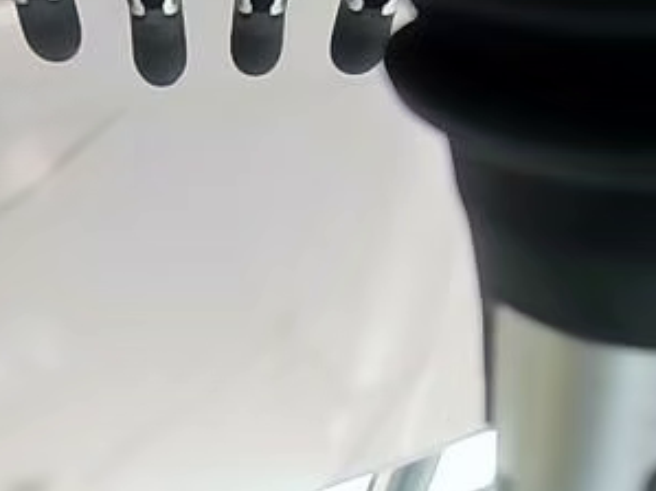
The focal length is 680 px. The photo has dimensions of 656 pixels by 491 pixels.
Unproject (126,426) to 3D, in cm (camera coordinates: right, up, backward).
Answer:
(-22.5, -20.1, -74.1)

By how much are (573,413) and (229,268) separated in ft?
2.10

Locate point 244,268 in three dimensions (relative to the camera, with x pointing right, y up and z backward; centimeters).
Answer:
(-9.0, -2.4, -71.1)

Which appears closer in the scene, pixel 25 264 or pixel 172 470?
pixel 25 264

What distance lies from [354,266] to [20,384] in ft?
1.23

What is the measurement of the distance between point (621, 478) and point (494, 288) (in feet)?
0.08

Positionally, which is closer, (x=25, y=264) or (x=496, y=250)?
(x=496, y=250)

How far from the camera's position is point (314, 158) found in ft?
2.24

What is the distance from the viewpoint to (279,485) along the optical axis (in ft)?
3.02

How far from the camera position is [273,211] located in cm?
69.1

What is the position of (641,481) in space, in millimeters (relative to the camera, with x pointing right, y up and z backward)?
(32, -24, -76)

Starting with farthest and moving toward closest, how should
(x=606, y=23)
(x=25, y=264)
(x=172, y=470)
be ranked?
1. (x=172, y=470)
2. (x=25, y=264)
3. (x=606, y=23)

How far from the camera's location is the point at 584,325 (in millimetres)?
68

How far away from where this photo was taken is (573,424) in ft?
0.24

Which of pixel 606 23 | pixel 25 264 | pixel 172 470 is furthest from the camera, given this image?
pixel 172 470

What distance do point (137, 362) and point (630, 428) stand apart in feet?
2.25

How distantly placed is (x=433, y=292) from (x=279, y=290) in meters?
0.22

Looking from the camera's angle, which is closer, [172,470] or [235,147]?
[235,147]

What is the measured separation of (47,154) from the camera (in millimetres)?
554

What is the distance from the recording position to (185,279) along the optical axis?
26.89 inches

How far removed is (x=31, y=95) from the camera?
1.716ft

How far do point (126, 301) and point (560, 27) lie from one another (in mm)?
648

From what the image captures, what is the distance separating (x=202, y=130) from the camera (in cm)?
61.2
